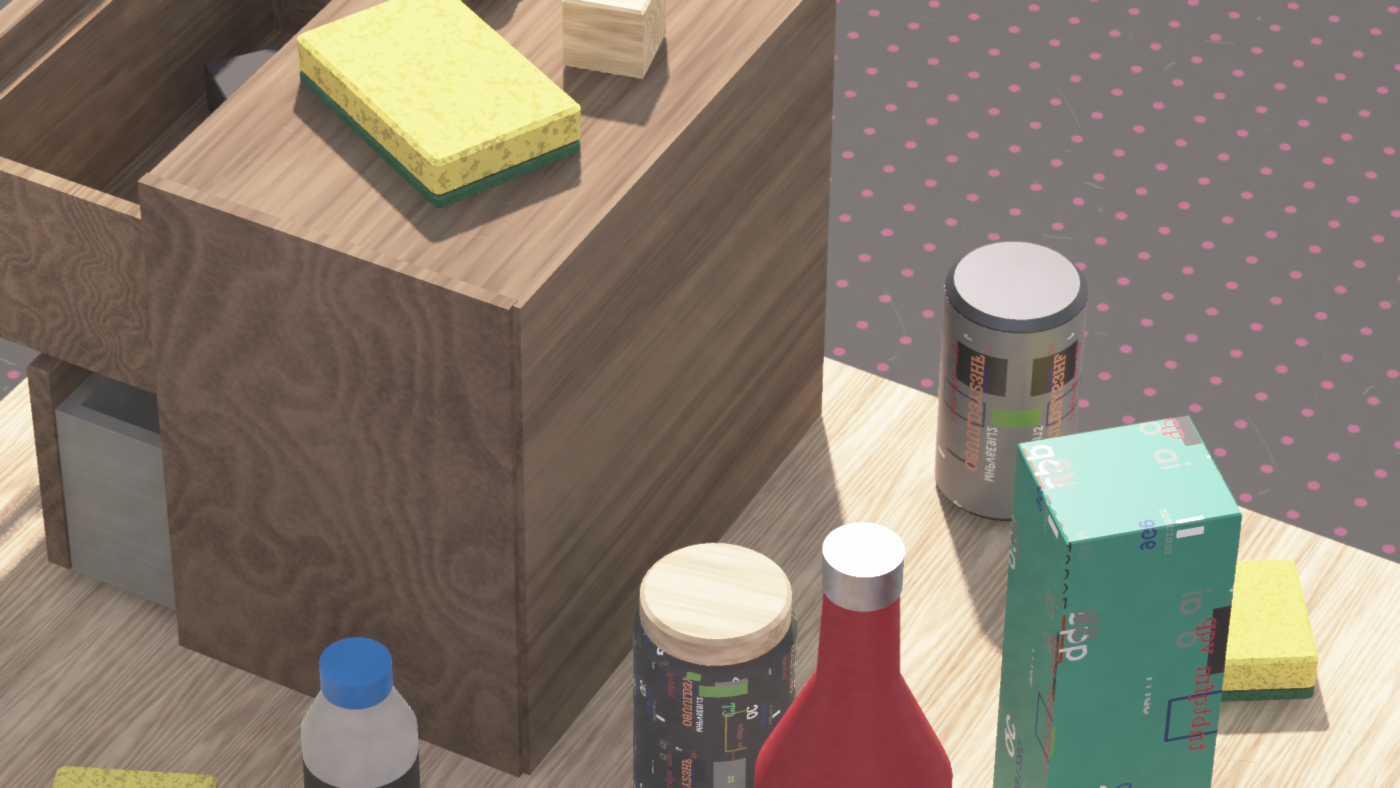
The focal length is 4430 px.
<question>Along the viewing direction, how far away is the bottle at pixel (359, 723), in m?</question>
<answer>1.84 m</answer>
<question>Quick check: how far is the point at (937, 649) from the point at (918, 581), in m?</question>
<answer>0.05 m</answer>
<question>What distance separates the can at pixel (1005, 368) from the camera, in m?</question>
<answer>2.03 m</answer>
